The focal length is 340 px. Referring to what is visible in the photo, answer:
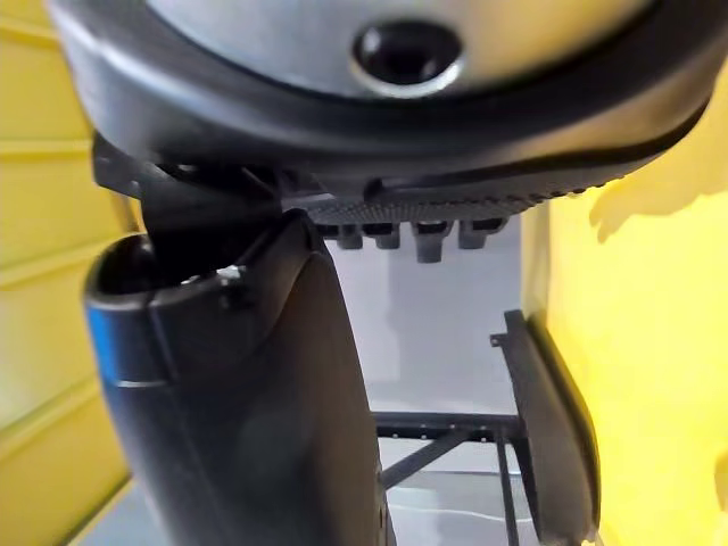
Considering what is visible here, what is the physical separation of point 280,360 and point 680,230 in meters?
0.16

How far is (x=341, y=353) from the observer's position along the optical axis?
0.08 metres

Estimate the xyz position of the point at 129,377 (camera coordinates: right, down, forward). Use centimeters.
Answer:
(-3.3, 1.3, 4.7)

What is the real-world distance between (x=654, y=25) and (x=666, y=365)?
6.07 inches

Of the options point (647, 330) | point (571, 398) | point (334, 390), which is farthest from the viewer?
point (571, 398)

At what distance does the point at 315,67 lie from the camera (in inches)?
1.72

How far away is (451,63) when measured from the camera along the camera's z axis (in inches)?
1.74

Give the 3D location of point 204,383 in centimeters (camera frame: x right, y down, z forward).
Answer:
(-2.4, 1.5, 4.9)

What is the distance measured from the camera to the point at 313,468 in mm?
64

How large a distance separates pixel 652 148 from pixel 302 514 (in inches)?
3.50

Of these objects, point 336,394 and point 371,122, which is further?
point 336,394

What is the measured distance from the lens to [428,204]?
0.07 m

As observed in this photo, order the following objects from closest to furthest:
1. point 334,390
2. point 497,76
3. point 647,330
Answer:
point 497,76
point 334,390
point 647,330

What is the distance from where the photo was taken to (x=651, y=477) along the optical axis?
0.530ft

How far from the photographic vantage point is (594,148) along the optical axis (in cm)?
5.5

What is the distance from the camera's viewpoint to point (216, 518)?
56 mm

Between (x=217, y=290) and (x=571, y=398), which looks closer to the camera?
(x=217, y=290)

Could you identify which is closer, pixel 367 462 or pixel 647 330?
pixel 367 462

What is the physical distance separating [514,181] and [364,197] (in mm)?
28

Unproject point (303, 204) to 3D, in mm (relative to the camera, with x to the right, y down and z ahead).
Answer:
(-15, -17, 77)

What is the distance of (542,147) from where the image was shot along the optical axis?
0.05 m

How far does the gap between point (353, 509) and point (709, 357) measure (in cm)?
13.3
